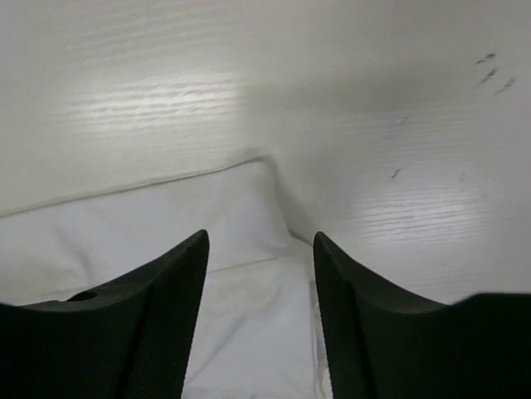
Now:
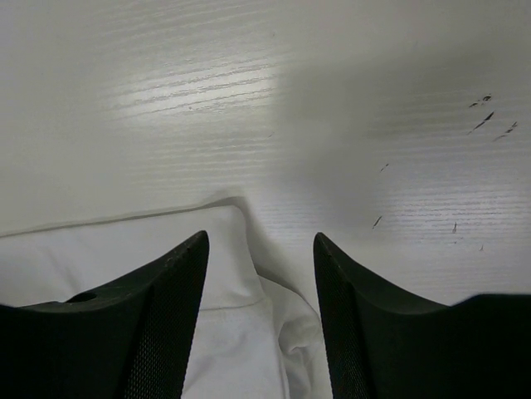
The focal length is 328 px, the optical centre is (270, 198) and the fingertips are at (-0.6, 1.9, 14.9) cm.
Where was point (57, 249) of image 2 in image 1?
[67, 224]
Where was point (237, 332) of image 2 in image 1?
[275, 283]
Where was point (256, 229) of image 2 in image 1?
[284, 184]
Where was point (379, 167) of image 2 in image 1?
[399, 121]
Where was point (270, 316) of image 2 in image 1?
[304, 263]
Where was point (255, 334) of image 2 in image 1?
[292, 283]
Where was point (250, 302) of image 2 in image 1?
[284, 252]
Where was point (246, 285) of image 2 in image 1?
[280, 237]
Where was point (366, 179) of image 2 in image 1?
[386, 134]
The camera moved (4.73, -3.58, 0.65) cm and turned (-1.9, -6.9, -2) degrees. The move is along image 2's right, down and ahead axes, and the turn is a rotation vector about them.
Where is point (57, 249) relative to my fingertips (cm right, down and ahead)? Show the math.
Match in image 1: (67, 224)
Lens distortion: small
Without the rotation = (67, 224) rotated by (1.9, 6.9, 2) degrees = (118, 206)
Shift in x = 118 - 57 = 61 px
Pixels from centre = 118 - 270 = -152 px
Depth = (focal length · move right - pixels from centre · move ahead) / shift = (328 · 4.73 - (-152) · 0.65) / 61 = (1551.44 - (-98.8)) / 61 = 1650.24 / 61 = 27.1 cm
Right of the camera ≈ -17.8 cm
Down from the camera ≈ 4.2 cm
From the fingertips = (right, down, depth) - fingertips = (-17.8, 4.2, 27.1) - (-0.6, 1.9, 14.9) = (-17.2, 2.3, 12.2) cm
If I closed now, would that point be between the fingertips? no
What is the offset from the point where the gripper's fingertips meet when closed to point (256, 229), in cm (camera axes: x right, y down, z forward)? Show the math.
Match in image 1: (284, 184)
Lens distortion: small
Without the rotation = (284, 184) rotated by (1.9, 6.9, 2) degrees = (325, 174)
Shift in x = 325 - 256 = 69 px
Pixels from centre = 325 - 270 = 55 px
Depth = (focal length · move right - pixels from centre · move ahead) / shift = (328 · 4.73 - 55 · 0.65) / 69 = (1551.44 - 35.75) / 69 = 1515.69 / 69 = 22.0 cm
Right of the camera = (x - centre x) · depth / focal length = (256 - 270) · 22.0 / 328 = -0.9 cm
Down from the camera = (y - centre y) · depth / focal length = (229 - 198) · 22.0 / 328 = 2.1 cm
From the fingertips = (right, down, depth) - fingertips = (-0.9, 2.1, 22.0) - (-0.6, 1.9, 14.9) = (-0.3, 0.2, 7.1) cm
If I closed now, would that point be between the fingertips? no
